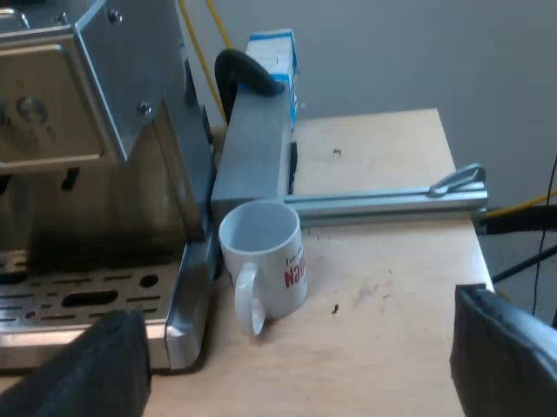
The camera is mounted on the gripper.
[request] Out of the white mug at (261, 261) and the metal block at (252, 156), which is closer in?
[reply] white mug
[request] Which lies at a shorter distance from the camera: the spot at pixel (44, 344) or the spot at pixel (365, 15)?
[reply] spot at pixel (44, 344)
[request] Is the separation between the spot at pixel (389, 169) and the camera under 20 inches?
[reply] No.
